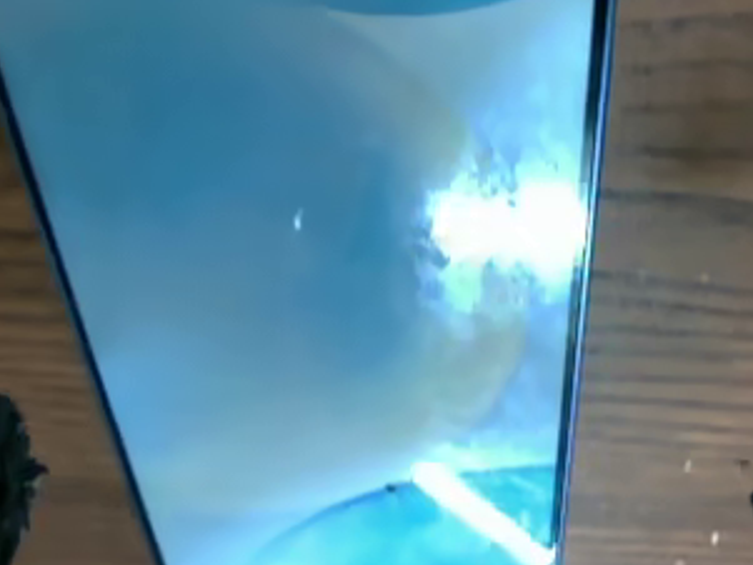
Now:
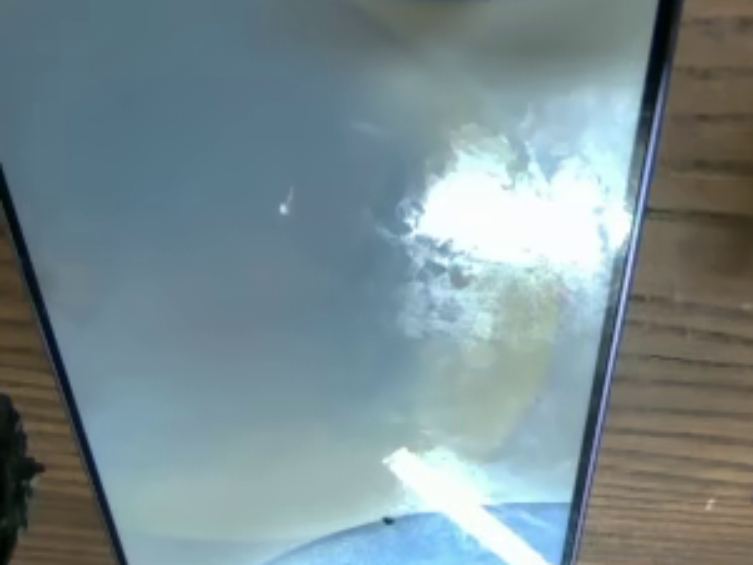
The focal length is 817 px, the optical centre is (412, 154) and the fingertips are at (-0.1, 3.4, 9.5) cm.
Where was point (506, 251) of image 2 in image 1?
[481, 236]
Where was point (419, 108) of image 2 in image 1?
[397, 115]
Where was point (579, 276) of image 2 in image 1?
[545, 260]
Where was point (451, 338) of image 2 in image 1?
[437, 318]
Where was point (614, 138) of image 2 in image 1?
[565, 130]
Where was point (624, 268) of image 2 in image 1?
[584, 255]
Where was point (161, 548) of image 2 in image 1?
[187, 522]
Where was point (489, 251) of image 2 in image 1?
[467, 241]
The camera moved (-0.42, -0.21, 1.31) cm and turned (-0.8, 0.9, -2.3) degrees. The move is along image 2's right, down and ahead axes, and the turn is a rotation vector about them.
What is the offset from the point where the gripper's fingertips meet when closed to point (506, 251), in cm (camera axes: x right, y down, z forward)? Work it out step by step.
In image 1: (481, 236)
Lens distortion: small
With the camera's turn undone = (481, 236) rotated by (0.8, -0.9, 2.3) degrees = (465, 227)
Shift in x = 465 - 506 = -41 px
Pixels from centre = 465 - 412 = 53 px
Depth = (focal length · move right - pixels from centre · move ahead) / shift = (817 · (-0.42) - 53 · 1.31) / (-41) = (-343.14 - 69.43) / (-41) = -412.57 / (-41) = 10.1 cm
Right of the camera = (x - centre x) · depth / focal length = (506 - 412) · 10.1 / 817 = 1.2 cm
Down from the camera = (y - centre y) · depth / focal length = (251 - 154) · 10.1 / 817 = 1.2 cm
Offset = (right, down, depth) - fingertips = (1.2, 1.2, 10.1) - (-0.1, 3.4, 9.5) = (1.3, -2.2, 0.6) cm
Between the fingers? maybe
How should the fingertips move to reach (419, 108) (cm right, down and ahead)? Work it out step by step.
In image 1: (397, 115)
Lens distortion: small
With the camera's turn undone = (397, 115) rotated by (0.8, -0.9, 2.3) degrees = (386, 103)
Shift in x = 386 - 419 = -33 px
Pixels from centre = 386 - 412 = -26 px
Depth = (focal length · move right - pixels from centre · move ahead) / shift = (817 · (-0.42) - (-26) · 1.31) / (-33) = (-343.14 - (-34.06)) / (-33) = -309.08 / (-33) = 9.4 cm
Right of the camera = (x - centre x) · depth / focal length = (419 - 412) · 9.4 / 817 = 0.1 cm
Down from the camera = (y - centre y) · depth / focal length = (108 - 154) · 9.4 / 817 = -0.5 cm
Offset = (right, down, depth) - fingertips = (0.1, -0.5, 9.4) - (-0.1, 3.4, 9.5) = (0.2, -3.9, -0.1) cm
Between the fingers? no
